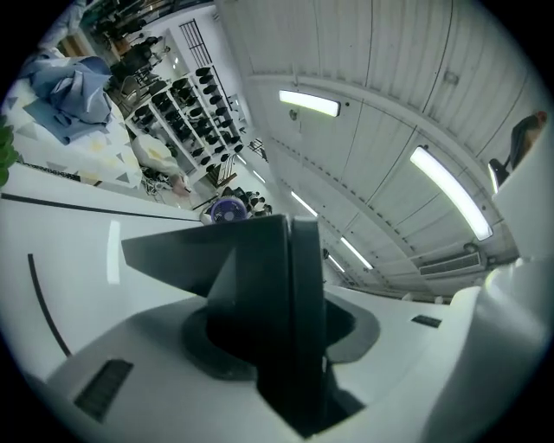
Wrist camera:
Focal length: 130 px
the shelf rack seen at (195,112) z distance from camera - 6.1 feet
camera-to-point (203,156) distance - 8.8 feet
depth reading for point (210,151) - 9.1 feet
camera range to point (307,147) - 9.6 feet
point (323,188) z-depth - 11.8 feet
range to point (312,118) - 7.1 feet
